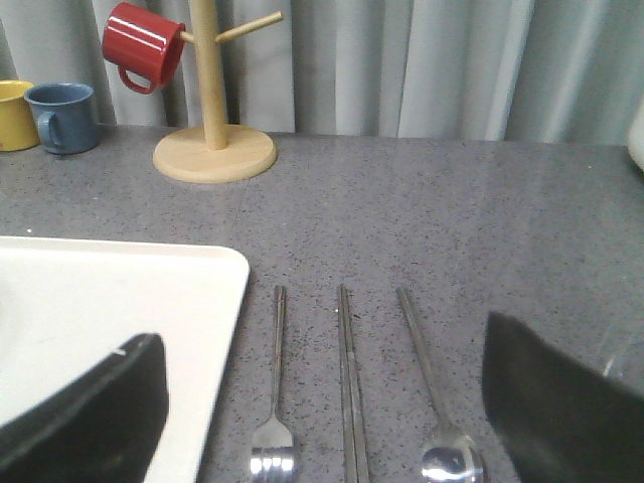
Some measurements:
distance camera the spoon at (435, 404)
Give it in millimetres. Digits only. 327
What's the distance between the spoon at (435, 404) and the fork at (277, 393) (millimetres)? Digits only. 104
Between pixel (48, 459) and pixel (88, 188), how far is it (millimetres)? Digits only. 520
